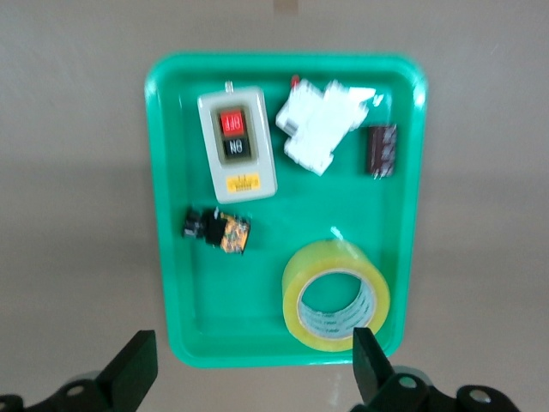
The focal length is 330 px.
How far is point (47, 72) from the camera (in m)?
0.32
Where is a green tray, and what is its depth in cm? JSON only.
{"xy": [224, 298], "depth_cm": 38.7}
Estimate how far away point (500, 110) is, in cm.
34.4
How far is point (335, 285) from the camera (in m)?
0.39
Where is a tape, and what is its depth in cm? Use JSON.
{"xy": [322, 330], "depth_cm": 36.4}
